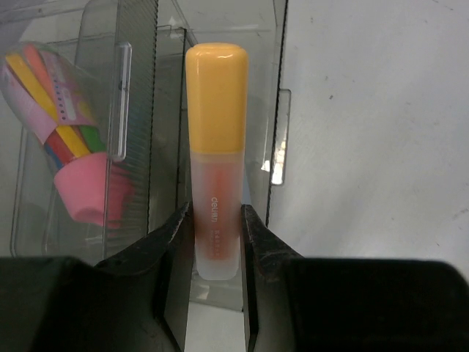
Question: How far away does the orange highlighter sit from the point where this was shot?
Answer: 0.103 meters

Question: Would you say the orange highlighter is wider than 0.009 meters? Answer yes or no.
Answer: yes

